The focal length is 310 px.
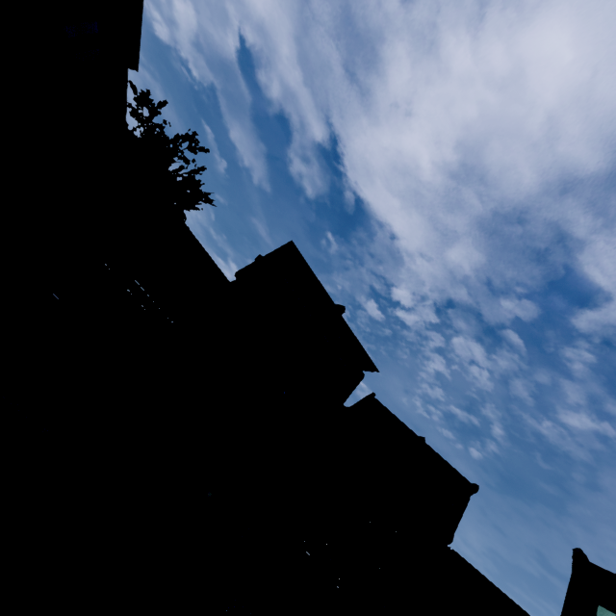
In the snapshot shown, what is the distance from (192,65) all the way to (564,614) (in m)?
109

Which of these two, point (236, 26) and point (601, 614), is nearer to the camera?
point (601, 614)

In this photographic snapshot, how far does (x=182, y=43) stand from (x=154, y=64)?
856 centimetres

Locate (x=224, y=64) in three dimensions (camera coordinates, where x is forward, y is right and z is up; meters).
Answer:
(79.56, -21.51, 63.03)

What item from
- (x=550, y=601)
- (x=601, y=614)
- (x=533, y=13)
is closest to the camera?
(x=601, y=614)

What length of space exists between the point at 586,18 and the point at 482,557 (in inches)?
5491

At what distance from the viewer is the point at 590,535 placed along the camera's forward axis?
77812 millimetres

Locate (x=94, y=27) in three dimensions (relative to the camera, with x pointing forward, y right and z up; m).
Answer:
(16.48, -11.41, 15.02)

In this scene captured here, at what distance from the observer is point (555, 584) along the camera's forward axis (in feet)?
248

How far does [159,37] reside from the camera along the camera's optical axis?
73.6 metres

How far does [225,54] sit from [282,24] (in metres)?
16.7

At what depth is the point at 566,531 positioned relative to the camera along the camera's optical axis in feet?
260

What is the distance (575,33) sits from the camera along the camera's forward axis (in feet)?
259

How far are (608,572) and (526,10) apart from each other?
117 metres

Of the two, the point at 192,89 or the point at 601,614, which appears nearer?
the point at 601,614

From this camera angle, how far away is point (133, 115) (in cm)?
1041

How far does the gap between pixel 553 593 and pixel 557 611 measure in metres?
3.28

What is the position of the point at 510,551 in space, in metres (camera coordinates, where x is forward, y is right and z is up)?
(79.44, 52.25, -62.93)

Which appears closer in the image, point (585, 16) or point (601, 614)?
point (601, 614)

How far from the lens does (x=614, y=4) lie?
247 feet

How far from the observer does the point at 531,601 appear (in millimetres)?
74938

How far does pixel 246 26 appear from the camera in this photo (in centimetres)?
7819

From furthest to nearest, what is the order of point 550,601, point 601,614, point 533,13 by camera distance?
1. point 533,13
2. point 550,601
3. point 601,614
